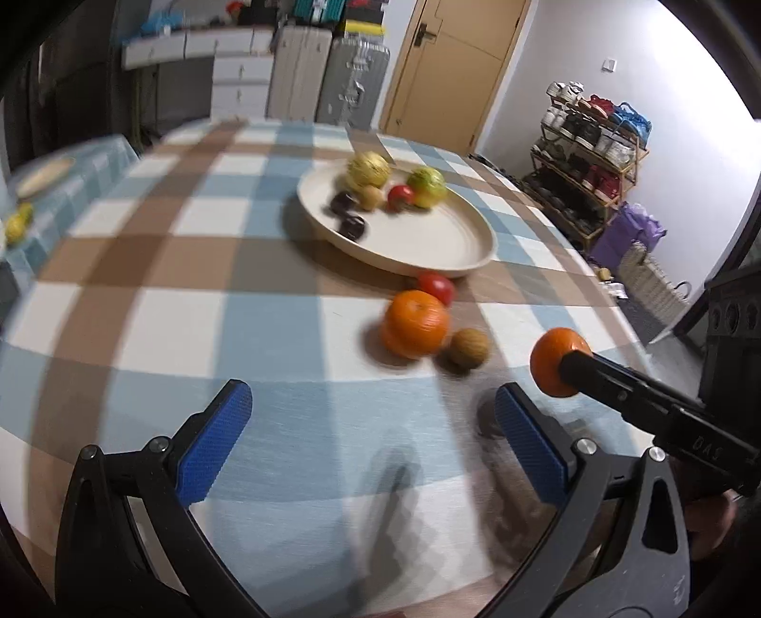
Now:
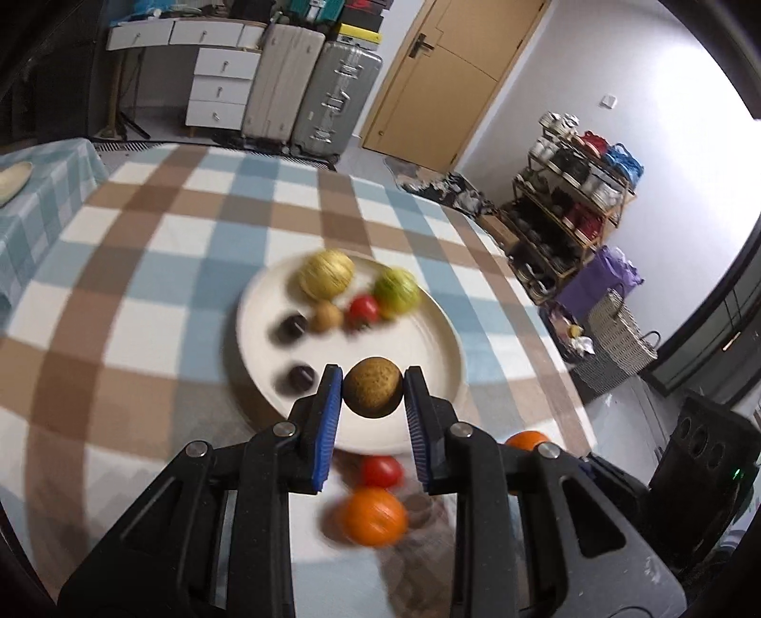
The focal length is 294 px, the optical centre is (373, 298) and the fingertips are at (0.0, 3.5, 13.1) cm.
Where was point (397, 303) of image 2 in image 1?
[429, 188]
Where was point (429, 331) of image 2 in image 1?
[458, 217]
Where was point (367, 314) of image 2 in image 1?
[404, 194]
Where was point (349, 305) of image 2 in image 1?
[388, 193]
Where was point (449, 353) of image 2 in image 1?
[480, 232]
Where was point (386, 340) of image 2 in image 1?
[421, 221]
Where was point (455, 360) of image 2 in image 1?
[485, 234]
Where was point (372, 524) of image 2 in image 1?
[418, 316]
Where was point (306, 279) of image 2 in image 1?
[351, 174]
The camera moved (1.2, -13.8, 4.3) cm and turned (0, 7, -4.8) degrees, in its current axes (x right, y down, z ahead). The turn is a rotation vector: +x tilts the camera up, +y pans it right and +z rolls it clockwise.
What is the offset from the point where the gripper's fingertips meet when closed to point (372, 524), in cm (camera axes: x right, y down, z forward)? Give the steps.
Match in image 1: (418, 316)
Lens distortion: too large to triangulate
Depth by eye ~ 15.2 cm
Right of the camera ~ -0.1 cm
Down from the camera ~ 15.1 cm
From the fingertips = (right, down, depth) - fingertips = (-0.1, 15.1, 15.2) - (0.0, 3.5, 13.1) = (-0.1, 11.6, 2.1) cm
Would closing now pinch that exact spot? no
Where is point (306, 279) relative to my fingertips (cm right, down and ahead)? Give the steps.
Match in image 1: (351, 174)
Lens distortion: too large to triangulate
Depth by eye ~ 29.0 cm
Right of the camera = (x - centre x) * depth / focal length = (306 - 373) * 29.0 / 294 = -6.6 cm
Down from the camera = (y - centre y) * depth / focal length = (279 - 298) * 29.0 / 294 = -1.9 cm
From the fingertips = (right, down, depth) - fingertips = (-6.6, -1.9, 29.0) - (0.0, 3.5, 13.1) = (-6.6, -5.4, 15.9) cm
Would closing now pinch that exact spot? no
